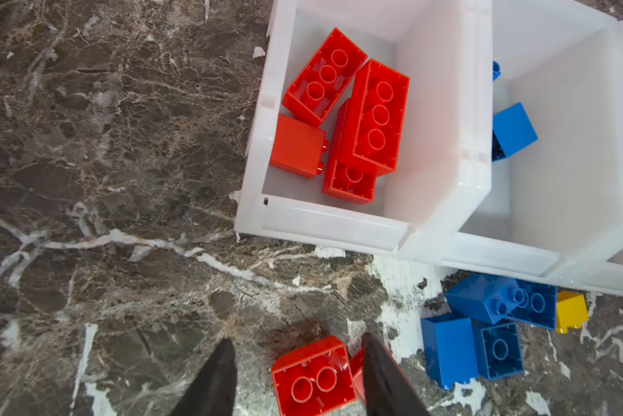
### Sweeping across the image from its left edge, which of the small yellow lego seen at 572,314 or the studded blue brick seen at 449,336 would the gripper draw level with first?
the studded blue brick

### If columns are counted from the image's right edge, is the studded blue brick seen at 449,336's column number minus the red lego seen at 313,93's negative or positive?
negative

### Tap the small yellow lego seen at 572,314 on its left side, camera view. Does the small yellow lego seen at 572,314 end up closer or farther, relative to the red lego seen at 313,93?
farther

